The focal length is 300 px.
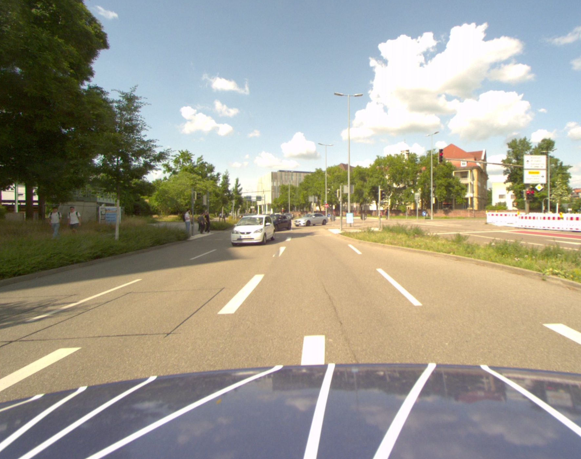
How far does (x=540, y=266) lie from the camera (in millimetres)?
6737

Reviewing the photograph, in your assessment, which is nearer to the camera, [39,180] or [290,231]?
[39,180]

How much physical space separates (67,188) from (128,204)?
31.0 metres

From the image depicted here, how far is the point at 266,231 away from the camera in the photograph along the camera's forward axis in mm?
15471

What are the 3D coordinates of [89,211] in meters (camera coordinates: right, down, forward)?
(-16.65, -1.63, 27.90)

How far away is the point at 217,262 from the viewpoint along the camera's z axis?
36.7 feet

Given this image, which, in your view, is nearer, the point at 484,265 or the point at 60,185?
the point at 484,265

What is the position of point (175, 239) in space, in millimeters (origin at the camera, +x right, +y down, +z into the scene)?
(-6089, 511, 17526)

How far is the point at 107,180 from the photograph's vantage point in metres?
13.9

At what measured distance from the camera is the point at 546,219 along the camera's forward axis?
19.4 meters

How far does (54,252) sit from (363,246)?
36.1 feet

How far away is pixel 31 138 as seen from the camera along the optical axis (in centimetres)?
1519

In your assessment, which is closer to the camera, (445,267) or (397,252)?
(445,267)

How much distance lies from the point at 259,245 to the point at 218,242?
4.27 metres

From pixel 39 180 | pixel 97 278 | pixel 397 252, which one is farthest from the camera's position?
pixel 39 180

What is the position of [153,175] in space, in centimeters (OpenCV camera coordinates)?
(-617, -252, 1471)

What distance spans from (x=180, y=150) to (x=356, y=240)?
63.9m

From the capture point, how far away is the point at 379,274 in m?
7.39

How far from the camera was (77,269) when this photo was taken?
10460 millimetres

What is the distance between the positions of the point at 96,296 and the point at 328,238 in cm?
1280

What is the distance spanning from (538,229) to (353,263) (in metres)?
19.7

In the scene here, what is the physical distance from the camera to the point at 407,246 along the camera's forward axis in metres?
11.3

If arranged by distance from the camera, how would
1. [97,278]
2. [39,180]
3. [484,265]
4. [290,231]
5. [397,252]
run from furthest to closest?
1. [290,231]
2. [39,180]
3. [397,252]
4. [97,278]
5. [484,265]
